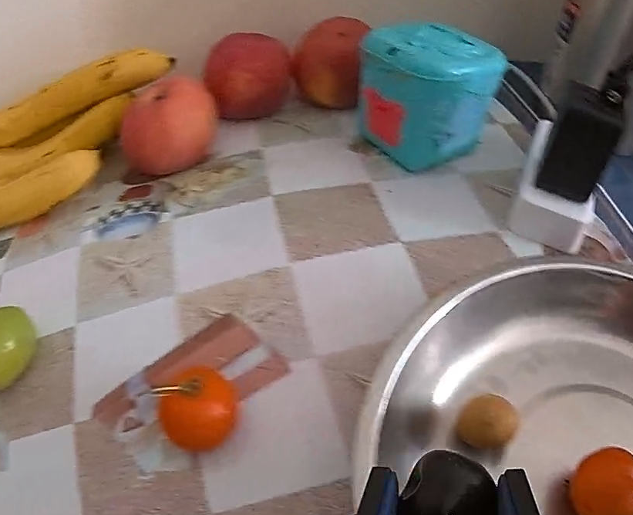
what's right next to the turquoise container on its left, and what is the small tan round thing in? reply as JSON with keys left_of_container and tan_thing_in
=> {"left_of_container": "a reddish peach-like fruit", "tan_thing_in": "a shiny metal bowl or pan"}
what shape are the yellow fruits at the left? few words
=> long and curved
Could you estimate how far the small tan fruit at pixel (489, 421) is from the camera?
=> 179 mm.
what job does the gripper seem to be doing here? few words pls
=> putting fruit in a metal bowl
